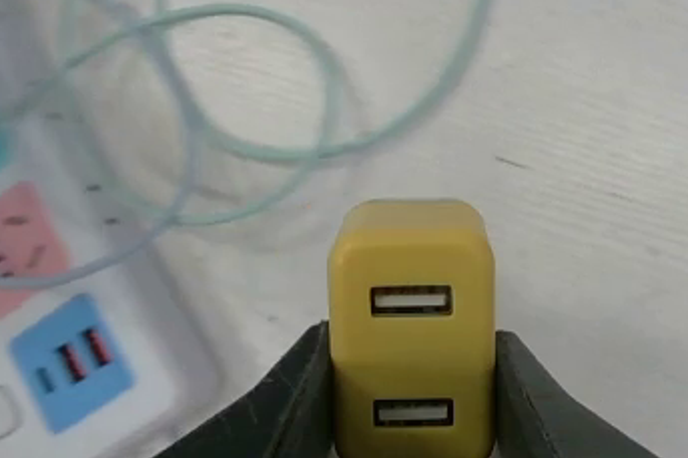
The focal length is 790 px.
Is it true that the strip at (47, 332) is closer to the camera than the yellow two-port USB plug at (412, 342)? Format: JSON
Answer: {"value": "no"}
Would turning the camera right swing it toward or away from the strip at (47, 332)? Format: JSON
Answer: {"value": "away from"}
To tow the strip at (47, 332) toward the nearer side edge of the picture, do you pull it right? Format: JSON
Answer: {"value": "no"}
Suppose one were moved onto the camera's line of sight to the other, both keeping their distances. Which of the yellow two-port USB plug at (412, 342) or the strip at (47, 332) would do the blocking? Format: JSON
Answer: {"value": "the yellow two-port USB plug"}
